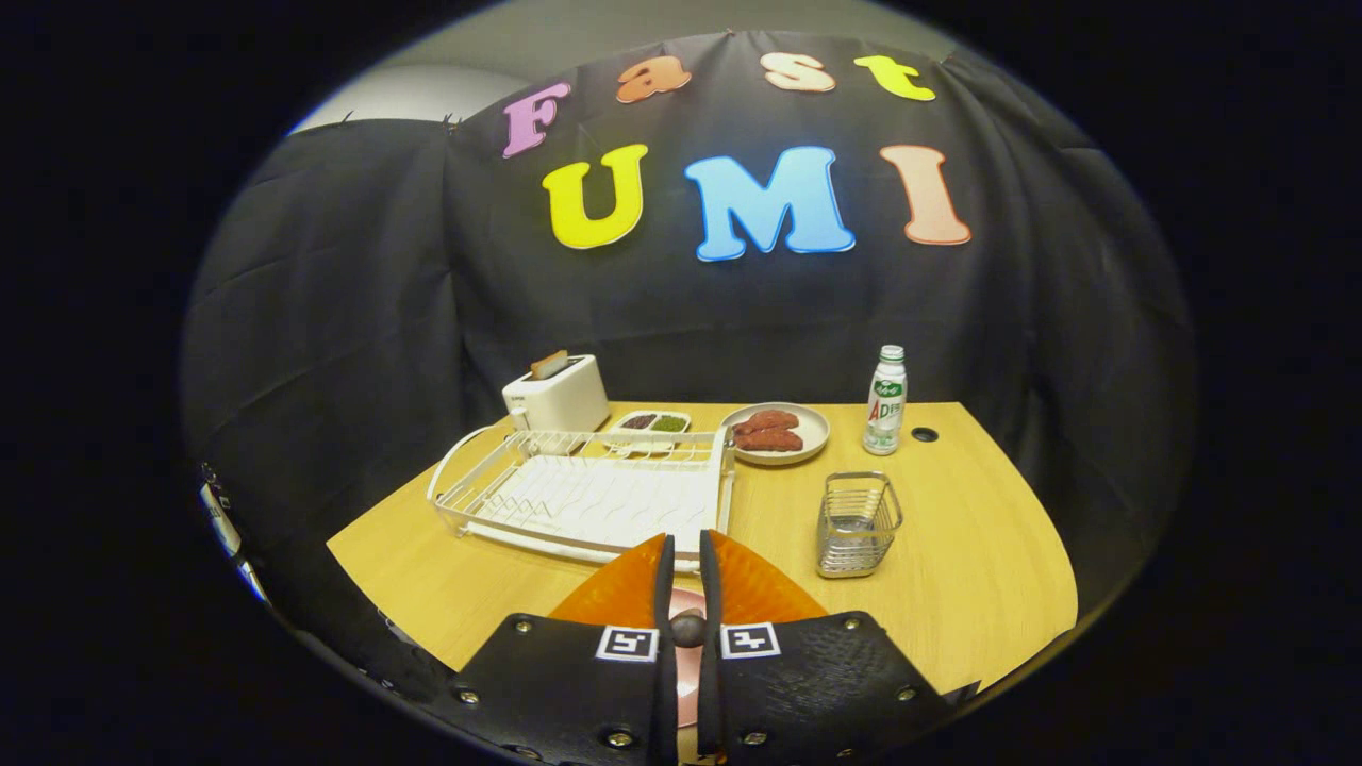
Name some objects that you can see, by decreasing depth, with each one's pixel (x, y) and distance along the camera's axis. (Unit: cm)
1. yellow letter: [571, 227], 73.1 cm
2. white toaster: [572, 399], 63.8 cm
3. brown sweet potato: [765, 419], 63.5 cm
4. round white plate: [813, 429], 60.0 cm
5. blue letter: [800, 183], 57.2 cm
6. brown sweet potato: [779, 439], 56.1 cm
7. orange letter: [933, 220], 51.1 cm
8. white dish rack: [586, 496], 47.6 cm
9. white plastic bottle: [886, 397], 46.1 cm
10. metal wire basket: [861, 516], 34.9 cm

